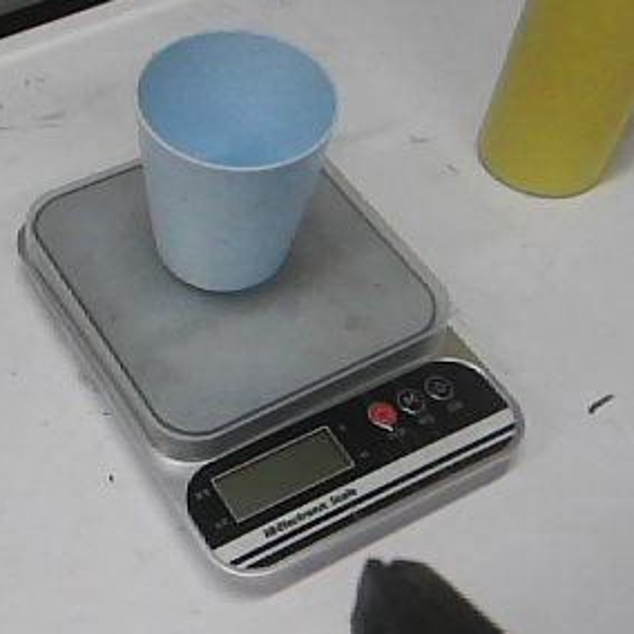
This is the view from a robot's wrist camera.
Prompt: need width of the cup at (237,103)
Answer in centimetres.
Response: Close to 6.5cm.

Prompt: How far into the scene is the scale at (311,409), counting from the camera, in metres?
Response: About 0.438m.

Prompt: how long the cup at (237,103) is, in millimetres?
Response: I'd put the cup at (237,103) at 99mm.

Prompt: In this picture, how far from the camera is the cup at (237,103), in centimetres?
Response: Roughly 43.5cm.

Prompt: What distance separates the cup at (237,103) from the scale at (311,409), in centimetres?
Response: It's about 12.5cm.

